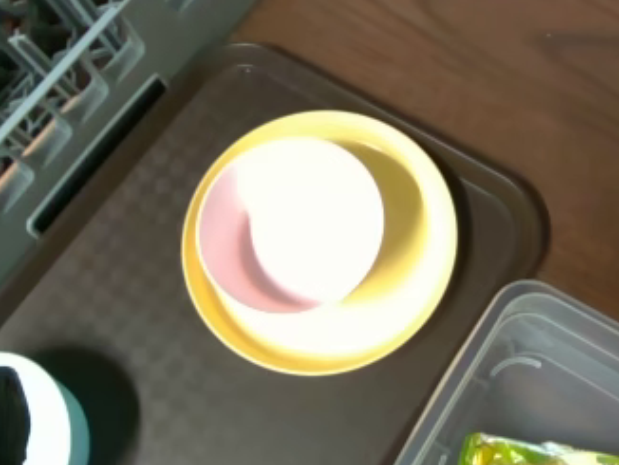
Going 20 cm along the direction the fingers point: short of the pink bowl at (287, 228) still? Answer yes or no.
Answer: Yes
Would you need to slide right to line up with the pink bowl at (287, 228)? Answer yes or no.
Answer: No
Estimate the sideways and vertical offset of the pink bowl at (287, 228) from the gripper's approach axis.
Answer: Left: 2.7 cm, down: 12.9 cm
